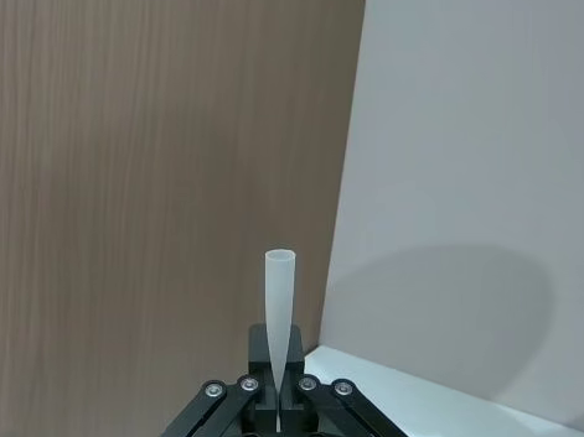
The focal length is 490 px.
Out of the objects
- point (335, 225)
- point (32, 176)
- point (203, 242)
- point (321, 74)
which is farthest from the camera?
point (335, 225)

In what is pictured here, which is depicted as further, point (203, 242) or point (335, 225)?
point (335, 225)

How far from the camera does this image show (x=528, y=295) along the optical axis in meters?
0.720

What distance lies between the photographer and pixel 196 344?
542 millimetres

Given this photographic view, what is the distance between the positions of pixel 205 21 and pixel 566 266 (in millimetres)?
574

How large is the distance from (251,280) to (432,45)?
436 millimetres

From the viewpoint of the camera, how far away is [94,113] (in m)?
0.364

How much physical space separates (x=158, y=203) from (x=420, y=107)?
18.46 inches

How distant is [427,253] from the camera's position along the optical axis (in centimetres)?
77.8

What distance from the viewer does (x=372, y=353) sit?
2.757 ft

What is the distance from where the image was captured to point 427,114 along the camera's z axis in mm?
751

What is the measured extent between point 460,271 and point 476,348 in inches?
4.78

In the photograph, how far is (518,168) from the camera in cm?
70.6

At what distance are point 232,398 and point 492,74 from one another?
2.232 ft

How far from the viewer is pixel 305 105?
0.663m

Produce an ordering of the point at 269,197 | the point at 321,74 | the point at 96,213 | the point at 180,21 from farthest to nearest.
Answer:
the point at 321,74
the point at 269,197
the point at 180,21
the point at 96,213

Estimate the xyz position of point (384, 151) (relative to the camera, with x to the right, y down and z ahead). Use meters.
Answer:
(0.145, -0.105, 0.787)

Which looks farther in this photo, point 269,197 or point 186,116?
point 269,197

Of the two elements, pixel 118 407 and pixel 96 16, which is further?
pixel 118 407

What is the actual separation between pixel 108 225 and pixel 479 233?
0.549 metres

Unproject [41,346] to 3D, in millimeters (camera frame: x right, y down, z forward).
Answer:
(-193, 98, 358)

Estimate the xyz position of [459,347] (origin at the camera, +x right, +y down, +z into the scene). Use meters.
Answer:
(0.260, 0.202, 0.773)

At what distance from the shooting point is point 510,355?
74.1 cm
